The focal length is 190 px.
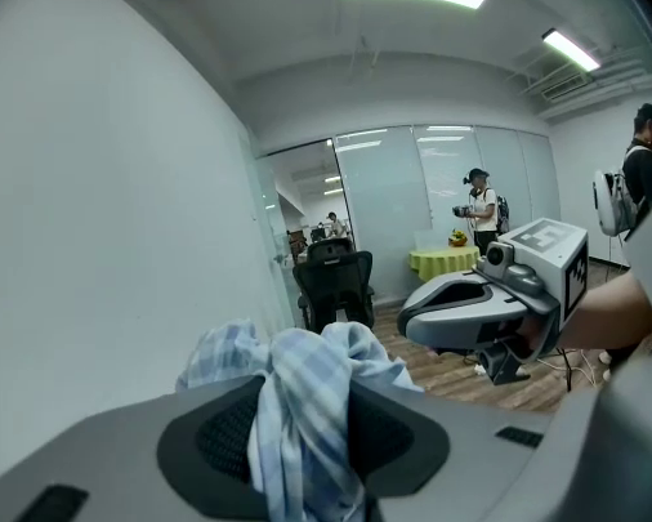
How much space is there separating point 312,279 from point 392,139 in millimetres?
2300

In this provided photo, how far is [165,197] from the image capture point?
60.3 centimetres

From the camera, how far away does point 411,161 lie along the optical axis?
2.452m

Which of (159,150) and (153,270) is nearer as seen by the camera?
(153,270)

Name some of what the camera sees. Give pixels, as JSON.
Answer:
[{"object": "cloth", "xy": [299, 413]}]

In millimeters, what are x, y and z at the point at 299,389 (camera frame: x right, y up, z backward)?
(-11, -60, -78)

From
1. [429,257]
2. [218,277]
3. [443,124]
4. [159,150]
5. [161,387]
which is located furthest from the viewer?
[443,124]

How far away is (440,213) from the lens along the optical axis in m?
2.566

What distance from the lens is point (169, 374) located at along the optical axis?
44.2 cm

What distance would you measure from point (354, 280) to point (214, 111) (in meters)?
1.603

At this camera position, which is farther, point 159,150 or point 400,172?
point 400,172

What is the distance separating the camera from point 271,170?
2.332 m

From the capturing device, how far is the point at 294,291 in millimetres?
1991

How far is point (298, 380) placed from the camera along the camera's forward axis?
80mm

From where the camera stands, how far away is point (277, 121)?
223.6 centimetres

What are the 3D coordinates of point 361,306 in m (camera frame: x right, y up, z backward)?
(0.260, -0.323, -1.381)

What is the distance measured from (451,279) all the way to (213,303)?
921 mm

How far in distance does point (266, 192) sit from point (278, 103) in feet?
4.407
